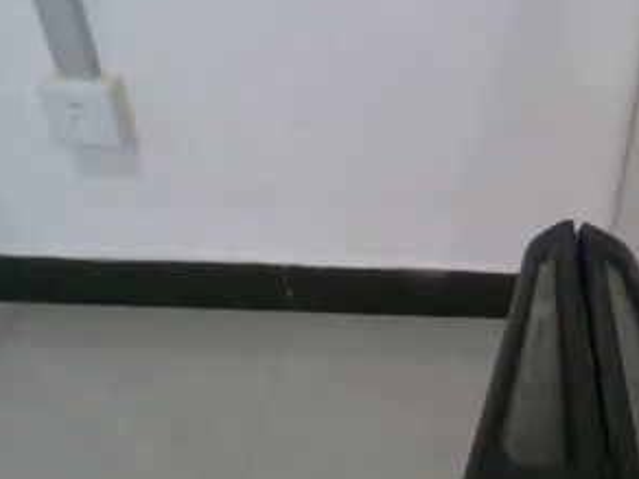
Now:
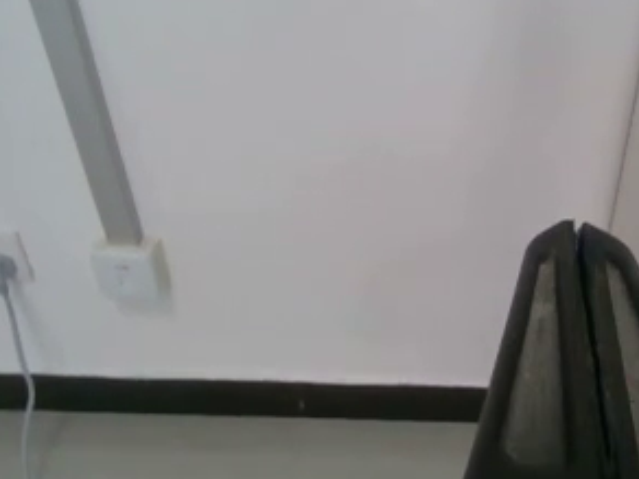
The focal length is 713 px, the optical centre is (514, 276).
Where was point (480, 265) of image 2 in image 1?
[492, 109]
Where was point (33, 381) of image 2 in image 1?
out of view
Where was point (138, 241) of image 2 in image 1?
[94, 74]
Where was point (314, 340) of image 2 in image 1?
[302, 209]
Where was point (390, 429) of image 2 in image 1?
[391, 321]
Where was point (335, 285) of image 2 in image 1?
[325, 135]
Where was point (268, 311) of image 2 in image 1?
[248, 171]
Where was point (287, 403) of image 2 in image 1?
[273, 290]
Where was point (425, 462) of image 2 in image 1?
[432, 354]
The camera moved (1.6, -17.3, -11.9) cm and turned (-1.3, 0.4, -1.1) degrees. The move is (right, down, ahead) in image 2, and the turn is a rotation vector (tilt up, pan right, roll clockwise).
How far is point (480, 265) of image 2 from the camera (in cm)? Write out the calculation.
In image 1: (492, 109)
Lens distortion: small
With the camera's turn undone = (492, 109) rotated by (1.3, -0.4, 1.1) degrees = (490, 91)
Parallax in y = 91 − 265 = -174 px
Pixels from centre = 91 − 276 = -185 px
Depth = (focal length × move down − pixels from centre × move ahead) ÷ parallax = (713 × (-17.3) − (-185) × (-11.9)) ÷ (-174) = (-12334.9 − 2201.5) ÷ (-174) = -14536.4 ÷ (-174) = 83.5 cm
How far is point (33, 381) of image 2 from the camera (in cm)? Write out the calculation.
In image 1: out of view, so can't triangulate
Depth by eye ≈ 87.5 cm
